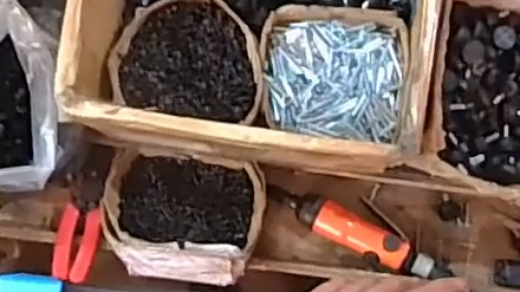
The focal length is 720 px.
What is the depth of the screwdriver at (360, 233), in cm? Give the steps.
Edge pixels: (269, 186), (447, 277)
Physical size across the line of sight ~ 24.1 cm
Size in the image = sqrt((447 - 269)**2 + (277 - 186)**2) = 200 px
Distance = focal length * physical size / size in the image = 720 * 24.1 / 200 = 86.8 cm
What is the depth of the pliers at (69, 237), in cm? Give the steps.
Edge pixels: (80, 177), (55, 278)
Physical size across the line of sight ~ 12.3 cm
Size in the image = sqrt((80 - 55)**2 + (278 - 177)**2) = 104 px
Distance = focal length * physical size / size in the image = 720 * 12.3 / 104 = 85.2 cm
